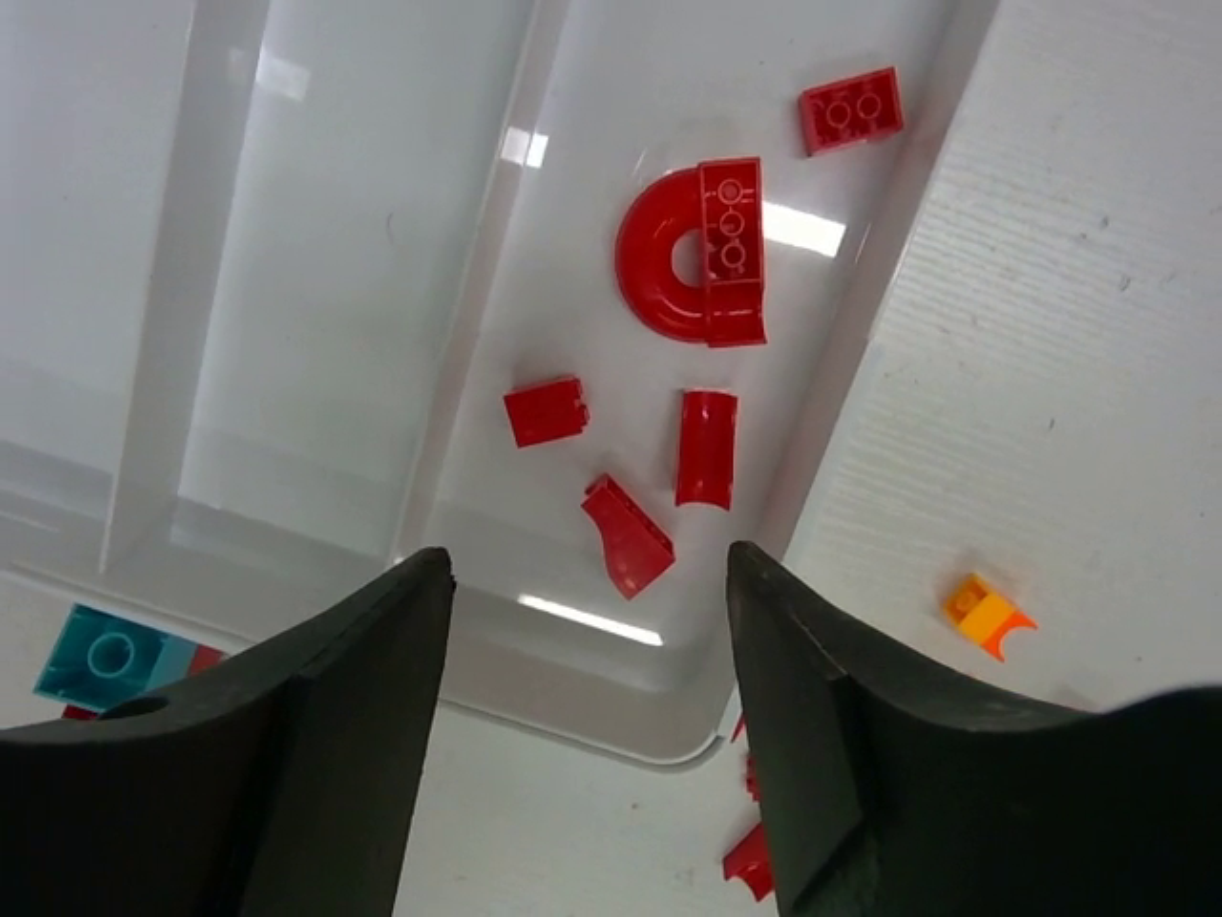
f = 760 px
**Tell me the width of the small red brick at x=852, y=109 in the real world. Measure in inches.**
0.7 in.

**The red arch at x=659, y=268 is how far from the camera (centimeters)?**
20.9 cm.

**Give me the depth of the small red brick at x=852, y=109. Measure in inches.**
7.9 in.

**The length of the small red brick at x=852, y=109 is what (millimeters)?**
27 mm.

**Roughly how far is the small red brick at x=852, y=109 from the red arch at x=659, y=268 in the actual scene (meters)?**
0.066 m.

